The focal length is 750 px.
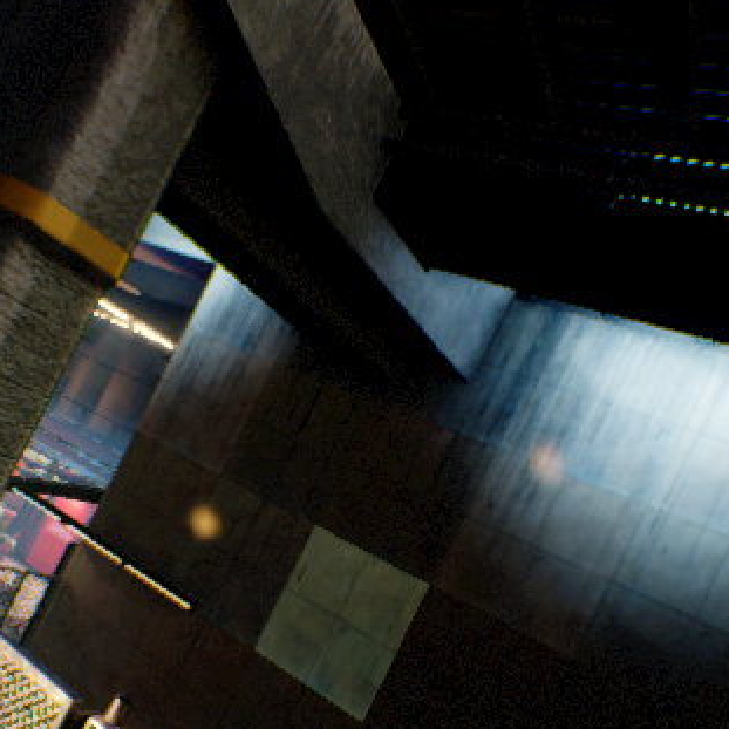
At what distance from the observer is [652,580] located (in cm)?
1254

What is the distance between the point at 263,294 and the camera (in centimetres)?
1379

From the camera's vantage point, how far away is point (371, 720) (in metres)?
13.6

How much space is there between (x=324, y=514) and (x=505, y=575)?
4.22 m

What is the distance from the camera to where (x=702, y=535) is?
12505 millimetres

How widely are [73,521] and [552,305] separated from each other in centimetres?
1157

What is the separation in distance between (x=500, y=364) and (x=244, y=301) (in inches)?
279

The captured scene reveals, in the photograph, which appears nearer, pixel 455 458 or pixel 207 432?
pixel 455 458

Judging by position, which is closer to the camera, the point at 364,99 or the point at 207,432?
the point at 364,99

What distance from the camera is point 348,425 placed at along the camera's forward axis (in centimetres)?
1652

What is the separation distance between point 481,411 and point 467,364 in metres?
0.98

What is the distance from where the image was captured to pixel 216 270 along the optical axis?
2021 centimetres

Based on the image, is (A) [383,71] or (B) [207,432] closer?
(A) [383,71]

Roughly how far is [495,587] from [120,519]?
9879mm

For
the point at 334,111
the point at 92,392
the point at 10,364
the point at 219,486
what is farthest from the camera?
the point at 92,392

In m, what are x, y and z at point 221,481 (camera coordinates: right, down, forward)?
(-3.38, 2.85, 17.48)

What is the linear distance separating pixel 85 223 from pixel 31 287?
0.89 metres

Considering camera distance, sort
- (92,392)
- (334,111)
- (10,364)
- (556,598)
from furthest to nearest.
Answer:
1. (92,392)
2. (556,598)
3. (334,111)
4. (10,364)

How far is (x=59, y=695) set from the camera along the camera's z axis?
10.6 ft

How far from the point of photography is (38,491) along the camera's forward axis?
62.5 feet

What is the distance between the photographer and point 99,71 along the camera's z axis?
27.0ft

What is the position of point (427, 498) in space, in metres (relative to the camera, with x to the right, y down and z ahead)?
(1.29, 2.78, 15.00)

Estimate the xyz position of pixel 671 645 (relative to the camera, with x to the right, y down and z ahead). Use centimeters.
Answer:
(514, 472, 1197)
